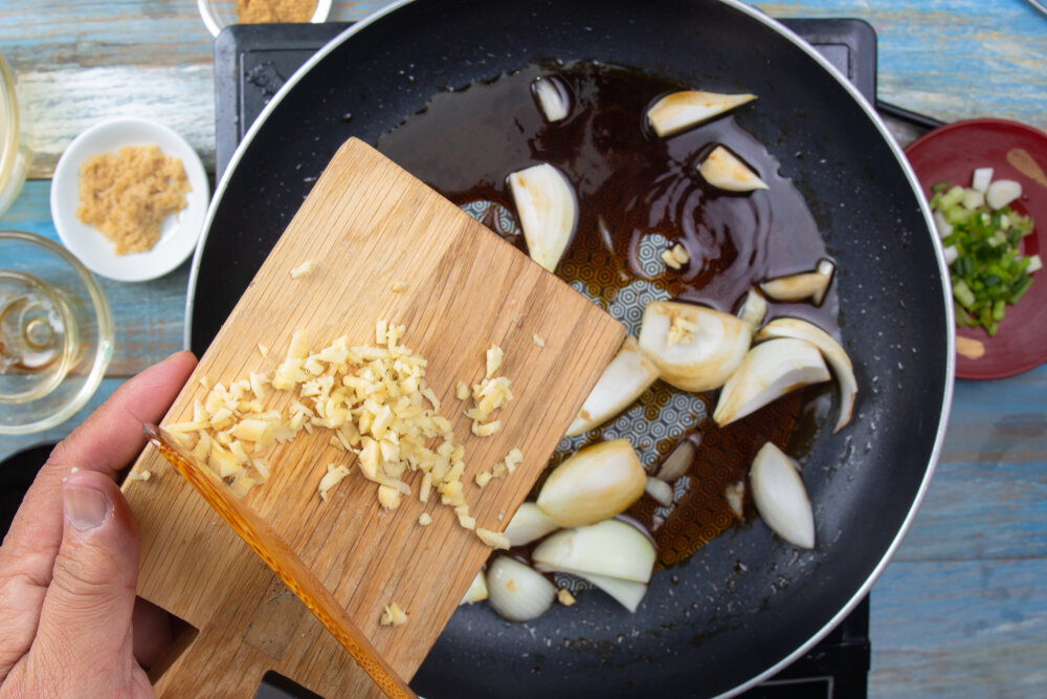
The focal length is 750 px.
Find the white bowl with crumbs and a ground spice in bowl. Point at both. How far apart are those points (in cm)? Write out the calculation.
White bowl with crumbs: at (129, 199), depth ≈ 33.7 cm
Ground spice in bowl: at (131, 195), depth ≈ 33.7 cm
Gap in the image plane ≈ 0.2 cm
Depth gap = 33.7 - 33.7 = 0.0 cm
Total distance = √(gap in the image plane² + depth gap²) = √(0.2² + 0.0²) = 0.2 cm
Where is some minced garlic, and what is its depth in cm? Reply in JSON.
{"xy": [353, 418], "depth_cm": 25.5}
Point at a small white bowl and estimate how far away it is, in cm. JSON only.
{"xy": [171, 228], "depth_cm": 34.1}
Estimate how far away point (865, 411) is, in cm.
33.8
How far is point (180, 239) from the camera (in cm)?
34.0
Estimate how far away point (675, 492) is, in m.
0.332
